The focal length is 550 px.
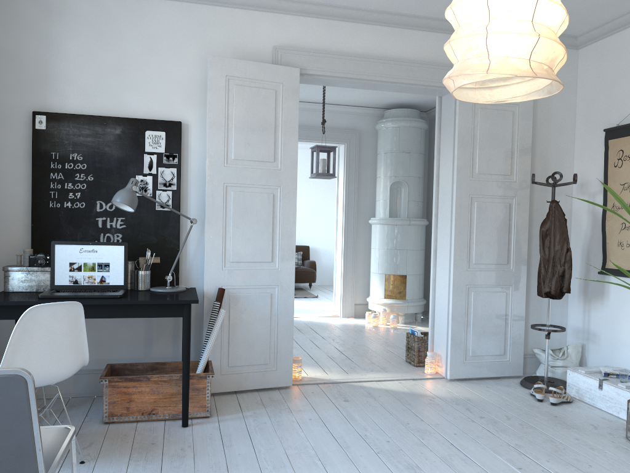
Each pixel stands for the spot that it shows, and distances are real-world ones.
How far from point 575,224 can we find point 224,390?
3.17 metres

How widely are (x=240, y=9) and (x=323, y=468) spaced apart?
3.11 m

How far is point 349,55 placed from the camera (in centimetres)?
408

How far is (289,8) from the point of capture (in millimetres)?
3944

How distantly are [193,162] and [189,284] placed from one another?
34.1 inches

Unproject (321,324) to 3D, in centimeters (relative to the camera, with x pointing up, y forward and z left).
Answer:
(-97, 674, -8)

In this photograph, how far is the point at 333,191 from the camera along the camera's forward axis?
11.4 meters

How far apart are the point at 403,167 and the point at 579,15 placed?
3.06 m

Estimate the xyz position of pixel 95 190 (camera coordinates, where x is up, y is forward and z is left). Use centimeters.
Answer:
(38, 368, 148)

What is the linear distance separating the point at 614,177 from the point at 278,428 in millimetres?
3108

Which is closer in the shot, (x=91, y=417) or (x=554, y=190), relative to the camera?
(x=91, y=417)

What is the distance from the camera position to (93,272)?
339 centimetres

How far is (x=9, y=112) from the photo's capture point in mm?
3586

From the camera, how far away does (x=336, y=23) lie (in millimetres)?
4090

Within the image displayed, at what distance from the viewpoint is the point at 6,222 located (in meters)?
3.61

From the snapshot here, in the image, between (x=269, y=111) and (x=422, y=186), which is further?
(x=422, y=186)

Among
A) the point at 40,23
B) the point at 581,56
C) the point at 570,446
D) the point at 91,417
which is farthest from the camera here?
the point at 581,56

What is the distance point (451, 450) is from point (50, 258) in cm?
261

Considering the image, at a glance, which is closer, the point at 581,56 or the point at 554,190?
the point at 554,190

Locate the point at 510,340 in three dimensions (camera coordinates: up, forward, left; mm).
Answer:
(-765, 4457, -1601)

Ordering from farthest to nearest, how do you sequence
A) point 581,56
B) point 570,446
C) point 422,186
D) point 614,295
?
point 422,186, point 581,56, point 614,295, point 570,446

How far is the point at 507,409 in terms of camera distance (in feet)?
12.1

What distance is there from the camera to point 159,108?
12.5 feet
